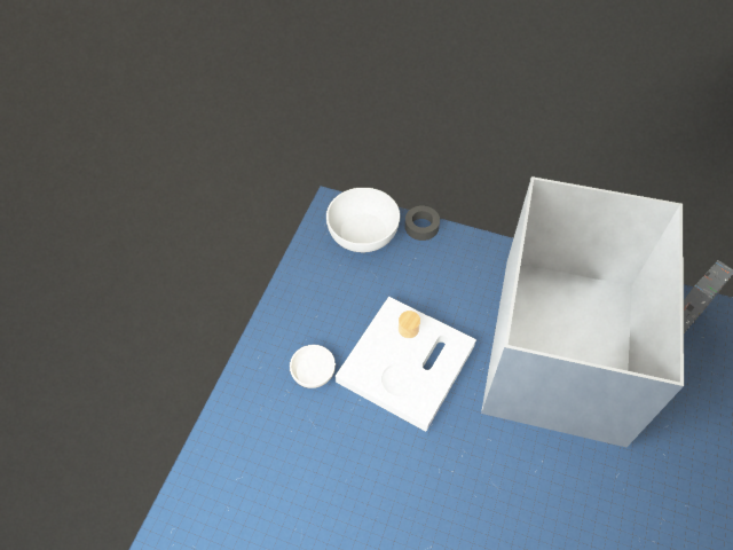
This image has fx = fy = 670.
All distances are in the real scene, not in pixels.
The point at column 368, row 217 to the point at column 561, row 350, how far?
approx. 35 cm
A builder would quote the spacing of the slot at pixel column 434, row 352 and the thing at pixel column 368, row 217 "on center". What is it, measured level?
approx. 24 cm
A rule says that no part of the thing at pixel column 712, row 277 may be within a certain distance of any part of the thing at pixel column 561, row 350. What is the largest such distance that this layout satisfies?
approx. 4 cm
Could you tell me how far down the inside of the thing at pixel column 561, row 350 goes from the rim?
approx. 18 cm
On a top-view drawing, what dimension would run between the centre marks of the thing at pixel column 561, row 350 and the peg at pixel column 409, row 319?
approx. 21 cm
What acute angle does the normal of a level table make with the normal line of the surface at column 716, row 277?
approx. 0 deg
